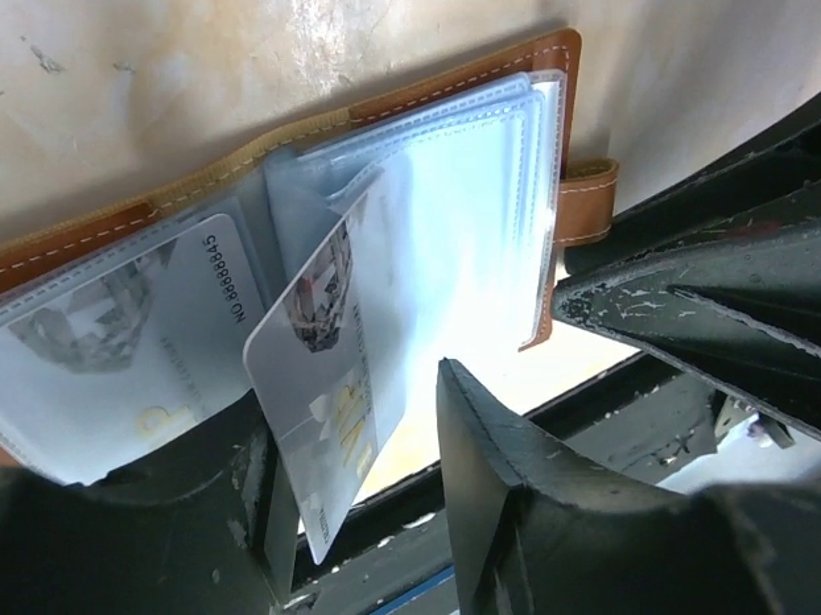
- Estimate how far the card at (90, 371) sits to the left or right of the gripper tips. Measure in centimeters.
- left by 5.7 cm
